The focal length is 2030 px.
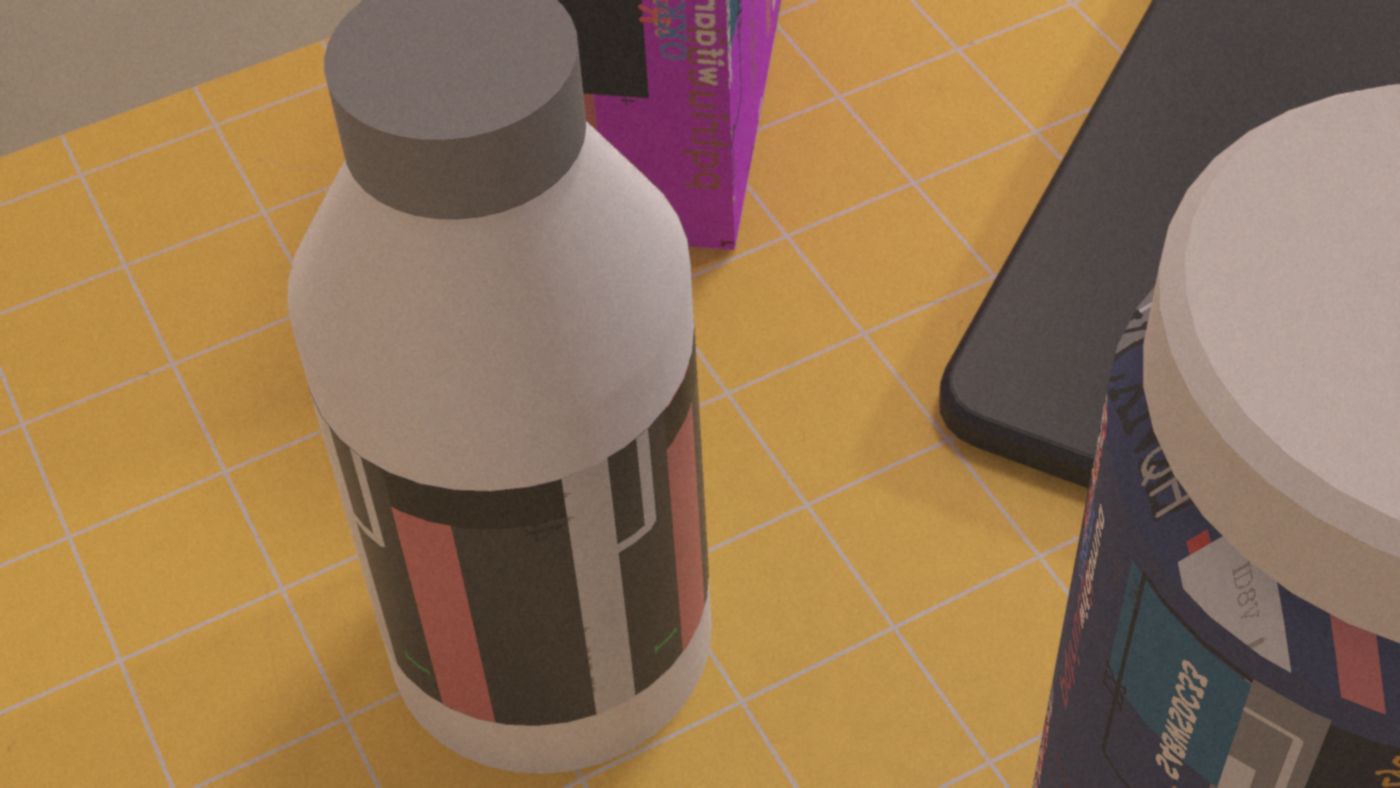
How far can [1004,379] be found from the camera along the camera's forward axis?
0.36m

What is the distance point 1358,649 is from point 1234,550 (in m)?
0.01

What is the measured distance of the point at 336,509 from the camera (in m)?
0.35

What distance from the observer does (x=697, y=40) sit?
35.0 cm

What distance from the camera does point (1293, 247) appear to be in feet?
0.60

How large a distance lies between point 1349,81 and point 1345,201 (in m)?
0.23

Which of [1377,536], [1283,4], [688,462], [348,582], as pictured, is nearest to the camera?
[1377,536]

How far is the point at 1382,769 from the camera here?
18.1cm

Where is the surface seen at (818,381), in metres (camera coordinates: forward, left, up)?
(0.369, -0.022, 0.002)

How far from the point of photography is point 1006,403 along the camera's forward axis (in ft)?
1.16

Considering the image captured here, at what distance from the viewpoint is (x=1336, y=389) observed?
17.1cm

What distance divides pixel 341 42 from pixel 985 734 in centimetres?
15.3

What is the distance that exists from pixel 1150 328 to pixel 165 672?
0.668 feet

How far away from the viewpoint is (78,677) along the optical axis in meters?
0.34

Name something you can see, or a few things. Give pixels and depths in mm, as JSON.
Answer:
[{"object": "bottle", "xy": [506, 387], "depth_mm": 251}]

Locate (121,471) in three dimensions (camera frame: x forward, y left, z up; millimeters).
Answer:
(362, 103, -14)

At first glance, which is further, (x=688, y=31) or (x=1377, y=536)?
(x=688, y=31)

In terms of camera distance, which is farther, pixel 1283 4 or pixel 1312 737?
pixel 1283 4
